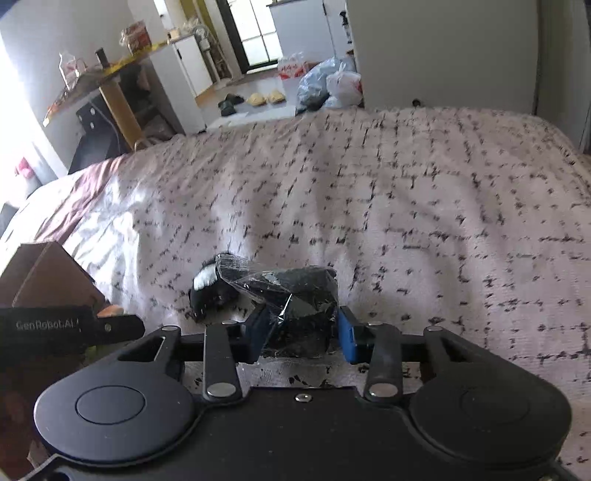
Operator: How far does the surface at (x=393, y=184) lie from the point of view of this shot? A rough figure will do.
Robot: Around 251 mm.
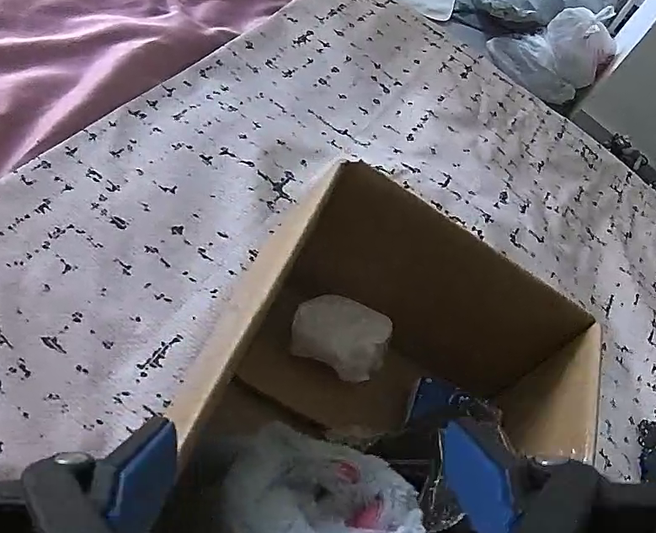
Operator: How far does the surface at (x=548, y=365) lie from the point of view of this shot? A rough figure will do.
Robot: Around 298 mm.
